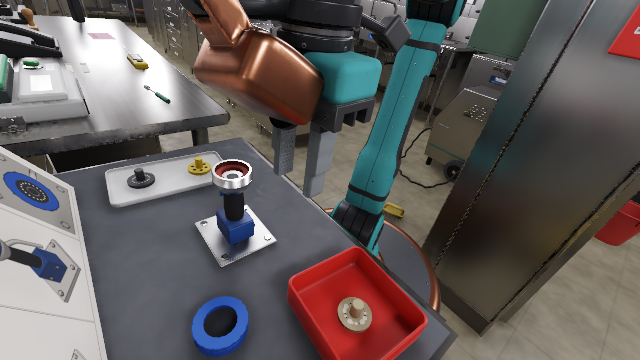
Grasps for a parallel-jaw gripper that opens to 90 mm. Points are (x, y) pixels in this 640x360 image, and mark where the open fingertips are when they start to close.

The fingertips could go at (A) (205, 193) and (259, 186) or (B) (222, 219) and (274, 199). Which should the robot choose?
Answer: A

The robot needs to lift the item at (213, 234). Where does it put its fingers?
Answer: [[205, 195], [256, 179]]

